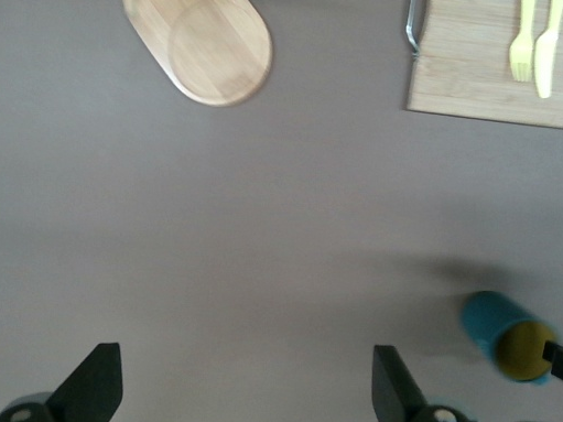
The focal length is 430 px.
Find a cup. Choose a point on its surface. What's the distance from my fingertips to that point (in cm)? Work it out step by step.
Where the fingertips would meet: pixel (246, 369), depth ≈ 16.4 cm
Cup: pixel (508, 334), depth ≈ 52.5 cm
Ahead = object depth - fingertip depth = 52.5 - 16.4 = 36.1 cm
Right of the fingertips ≈ 30.2 cm
Down from the fingertips ≈ 9.5 cm
Straight-line distance = √(ahead² + right² + down²) = √(36.1² + 30.2² + 9.5²) = 48.0 cm
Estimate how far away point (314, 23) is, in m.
0.54
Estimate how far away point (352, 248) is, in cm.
58.3
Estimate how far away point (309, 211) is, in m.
0.58
